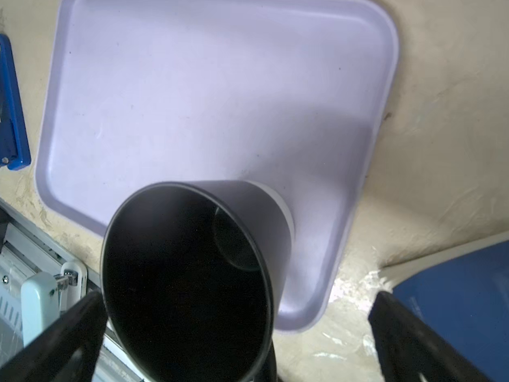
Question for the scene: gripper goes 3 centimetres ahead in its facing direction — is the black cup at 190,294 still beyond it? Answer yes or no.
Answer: yes
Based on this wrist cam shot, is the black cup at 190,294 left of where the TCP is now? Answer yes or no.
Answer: yes
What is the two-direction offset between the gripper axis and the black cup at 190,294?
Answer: left by 2.9 centimetres, down by 6.7 centimetres
